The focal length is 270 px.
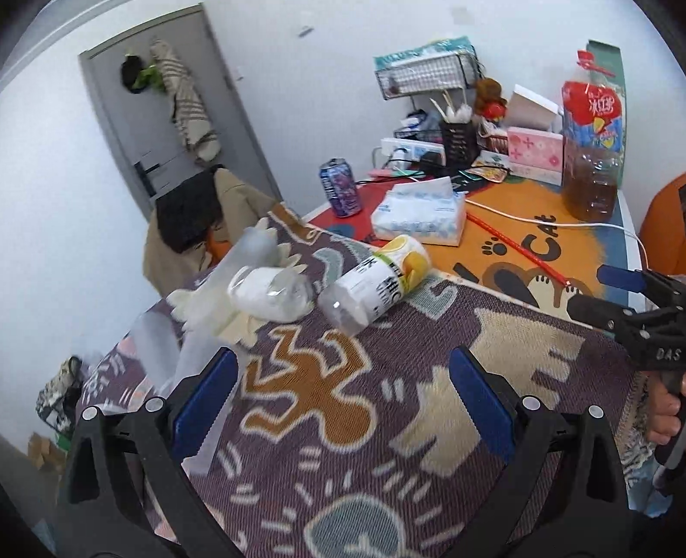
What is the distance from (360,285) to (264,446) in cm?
20.2

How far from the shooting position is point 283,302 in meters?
0.328

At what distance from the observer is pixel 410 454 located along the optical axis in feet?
0.619

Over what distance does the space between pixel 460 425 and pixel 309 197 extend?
1.604m

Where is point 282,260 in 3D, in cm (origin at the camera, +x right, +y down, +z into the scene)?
(-11.2, -3.3, 48.3)

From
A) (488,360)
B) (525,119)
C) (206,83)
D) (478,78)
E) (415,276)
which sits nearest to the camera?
(488,360)

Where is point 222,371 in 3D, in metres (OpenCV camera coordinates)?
(-0.049, 0.038, 0.096)

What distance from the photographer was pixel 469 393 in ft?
0.294

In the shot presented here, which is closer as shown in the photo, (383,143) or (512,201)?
(512,201)

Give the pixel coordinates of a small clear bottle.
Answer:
(269,294)

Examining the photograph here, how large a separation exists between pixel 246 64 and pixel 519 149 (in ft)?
4.952

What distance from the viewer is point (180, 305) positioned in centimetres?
42.5

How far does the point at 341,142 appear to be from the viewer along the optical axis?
112.0 centimetres

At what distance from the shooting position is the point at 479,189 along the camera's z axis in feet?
1.594

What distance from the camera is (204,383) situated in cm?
8.2

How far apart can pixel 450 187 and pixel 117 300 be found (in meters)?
1.845

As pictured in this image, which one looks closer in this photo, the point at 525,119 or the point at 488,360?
the point at 488,360

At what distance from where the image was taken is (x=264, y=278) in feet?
1.111

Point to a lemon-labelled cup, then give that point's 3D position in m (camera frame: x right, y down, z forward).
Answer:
[381,283], at (0.041, 0.005, 0.284)
